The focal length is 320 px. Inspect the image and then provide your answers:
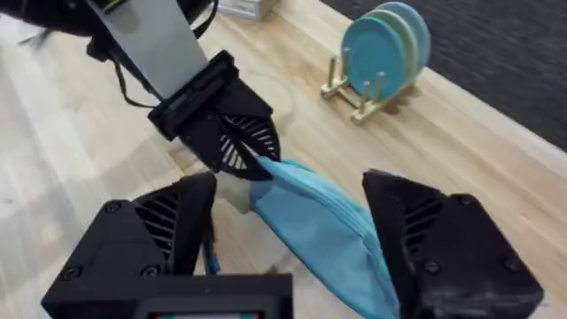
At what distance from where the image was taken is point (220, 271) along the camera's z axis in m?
0.37

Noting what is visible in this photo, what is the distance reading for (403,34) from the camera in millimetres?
404

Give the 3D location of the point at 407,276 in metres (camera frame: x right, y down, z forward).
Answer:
(0.043, 0.044, 0.117)

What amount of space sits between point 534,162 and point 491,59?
63.58 inches

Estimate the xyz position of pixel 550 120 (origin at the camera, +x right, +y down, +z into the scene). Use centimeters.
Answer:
(123.0, -16.4, 151.0)

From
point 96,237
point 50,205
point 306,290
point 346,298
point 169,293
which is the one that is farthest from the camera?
point 50,205

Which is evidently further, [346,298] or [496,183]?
[496,183]

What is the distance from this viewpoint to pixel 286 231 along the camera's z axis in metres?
0.36

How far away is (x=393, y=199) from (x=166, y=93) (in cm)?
23.4

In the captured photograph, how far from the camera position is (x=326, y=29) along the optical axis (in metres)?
0.60

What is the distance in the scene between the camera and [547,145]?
43.4 centimetres

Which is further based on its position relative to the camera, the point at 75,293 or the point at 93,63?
the point at 93,63

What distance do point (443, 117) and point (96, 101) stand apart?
54.2 cm

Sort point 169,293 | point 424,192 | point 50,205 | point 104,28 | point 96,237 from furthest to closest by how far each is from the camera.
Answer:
point 50,205
point 104,28
point 424,192
point 96,237
point 169,293

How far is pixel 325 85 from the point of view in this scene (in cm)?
49.5

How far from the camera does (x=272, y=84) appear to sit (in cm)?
52.7

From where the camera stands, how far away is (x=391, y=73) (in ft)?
1.40

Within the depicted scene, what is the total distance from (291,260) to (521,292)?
29.1 centimetres

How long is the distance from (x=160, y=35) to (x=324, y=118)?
0.27 metres

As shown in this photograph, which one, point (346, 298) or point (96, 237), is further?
point (346, 298)

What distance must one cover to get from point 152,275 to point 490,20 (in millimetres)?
2352

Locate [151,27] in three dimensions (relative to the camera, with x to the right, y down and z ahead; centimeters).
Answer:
(-10.7, -10.0, 25.4)

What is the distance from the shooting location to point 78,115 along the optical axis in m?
0.51
